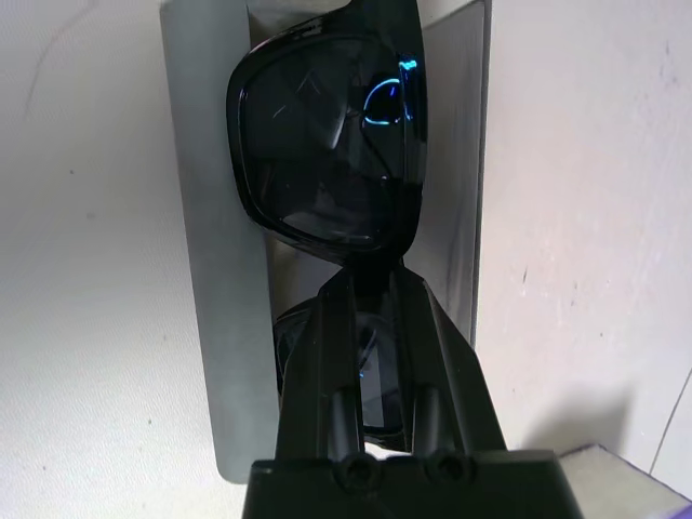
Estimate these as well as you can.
> The black sunglasses near (330, 162) — depth in inches? Reply in plain English.
Along the camera's viewing axis, the black sunglasses near (330, 162) are 4.6 inches out.
> camera to pixel (265, 408) distance pls
Answer in inches. Reply in plain English.
The image puts pixel (265, 408) at a depth of 5.9 inches.
> Is pixel (350, 373) in excess of 1.5 inches from the lens? Answer yes or no.
Yes.
> Compute the depth of pixel (165, 475) in camera coordinates. Answer in inches. Reply in plain English.
Seen from the camera, pixel (165, 475) lies at a depth of 6.5 inches.
> Which has more distance from the camera: pixel (276, 225) or pixel (429, 45)? Reply in plain English.
Of pixel (429, 45) and pixel (276, 225), the one farther from the camera is pixel (429, 45).
> Is distance camera to pixel (564, 296) smaller than 16 inches? Answer yes or no.
Yes.
> Find the distance between pixel (276, 225) and the black sunglasses near (330, 162). Answer in inches. Reply in plain English.
The black sunglasses near (330, 162) lie at a distance from pixel (276, 225) of about 0.9 inches.
> Camera-to-pixel (654, 98) range in inches? Reply in plain English.
The estimated depth of pixel (654, 98) from the camera is 8.7 inches.
